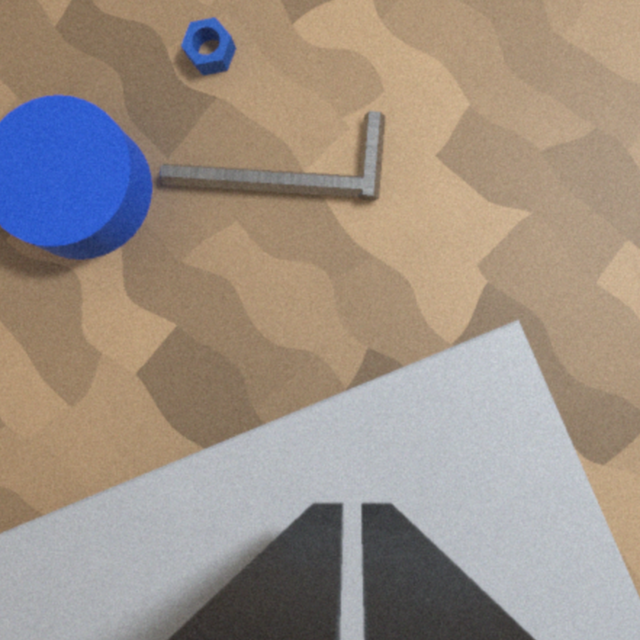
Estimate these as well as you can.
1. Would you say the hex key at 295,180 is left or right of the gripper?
Left.
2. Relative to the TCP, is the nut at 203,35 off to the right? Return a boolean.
False
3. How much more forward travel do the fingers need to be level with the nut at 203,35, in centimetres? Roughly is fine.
Around 11 cm.
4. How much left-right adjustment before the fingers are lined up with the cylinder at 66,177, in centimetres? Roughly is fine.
10 cm to the left.
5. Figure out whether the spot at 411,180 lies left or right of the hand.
Right.
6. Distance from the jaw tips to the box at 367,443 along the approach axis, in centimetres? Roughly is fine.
Around 3 cm.
